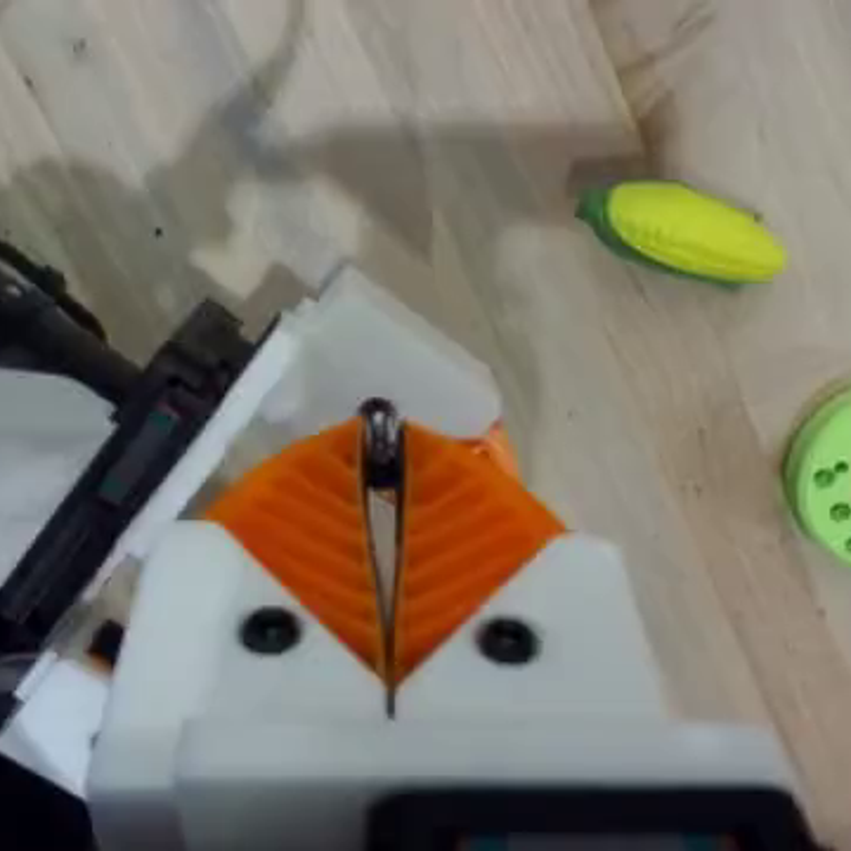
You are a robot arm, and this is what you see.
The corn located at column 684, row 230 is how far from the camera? Approx. 35.7 cm
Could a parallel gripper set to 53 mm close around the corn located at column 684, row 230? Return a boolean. True
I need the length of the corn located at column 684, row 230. Approx. 9.2 cm
